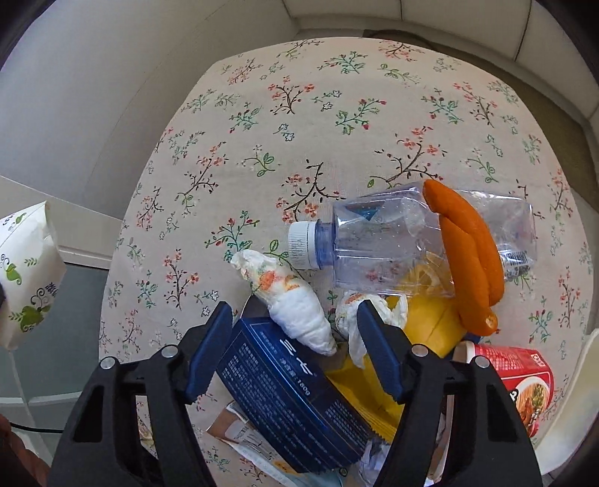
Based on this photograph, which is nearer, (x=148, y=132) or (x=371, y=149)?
(x=371, y=149)

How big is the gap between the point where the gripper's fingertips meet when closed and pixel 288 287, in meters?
0.019

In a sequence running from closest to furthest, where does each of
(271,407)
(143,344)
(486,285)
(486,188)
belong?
(486,285), (271,407), (486,188), (143,344)

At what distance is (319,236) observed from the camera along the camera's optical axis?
138 mm

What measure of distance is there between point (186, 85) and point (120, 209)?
30.3cm

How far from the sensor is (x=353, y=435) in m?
0.099

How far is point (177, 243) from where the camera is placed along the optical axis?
0.713 feet

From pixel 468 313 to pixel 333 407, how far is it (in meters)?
0.095

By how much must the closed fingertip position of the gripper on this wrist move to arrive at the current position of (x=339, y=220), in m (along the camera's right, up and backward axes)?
(0.025, 0.053, -0.005)

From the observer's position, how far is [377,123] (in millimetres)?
166

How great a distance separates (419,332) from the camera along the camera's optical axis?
4.48 inches

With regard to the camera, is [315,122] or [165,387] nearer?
[165,387]

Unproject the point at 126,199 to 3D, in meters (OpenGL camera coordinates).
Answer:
(-0.337, 0.096, -0.365)

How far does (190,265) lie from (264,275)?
103 mm

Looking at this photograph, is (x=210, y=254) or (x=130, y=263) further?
(x=130, y=263)

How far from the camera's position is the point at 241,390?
0.412 feet

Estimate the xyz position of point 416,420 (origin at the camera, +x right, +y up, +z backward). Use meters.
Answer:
(0.032, -0.045, -0.042)

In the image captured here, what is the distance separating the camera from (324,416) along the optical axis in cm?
10.1

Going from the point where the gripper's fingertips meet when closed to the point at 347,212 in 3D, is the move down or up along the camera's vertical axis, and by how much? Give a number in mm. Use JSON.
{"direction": "up", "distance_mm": 58}

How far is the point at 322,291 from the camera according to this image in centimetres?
16.8

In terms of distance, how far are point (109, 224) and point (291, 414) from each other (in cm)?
34.0

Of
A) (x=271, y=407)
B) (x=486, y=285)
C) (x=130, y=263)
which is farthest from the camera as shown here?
(x=130, y=263)

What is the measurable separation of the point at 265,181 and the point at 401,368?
0.173 m

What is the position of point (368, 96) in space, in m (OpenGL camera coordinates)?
(0.067, 0.139, -0.171)

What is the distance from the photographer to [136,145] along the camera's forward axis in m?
0.343

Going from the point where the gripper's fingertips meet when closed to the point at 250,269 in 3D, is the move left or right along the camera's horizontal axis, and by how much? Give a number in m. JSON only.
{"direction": "left", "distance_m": 0.030}

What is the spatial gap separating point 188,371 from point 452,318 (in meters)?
0.141
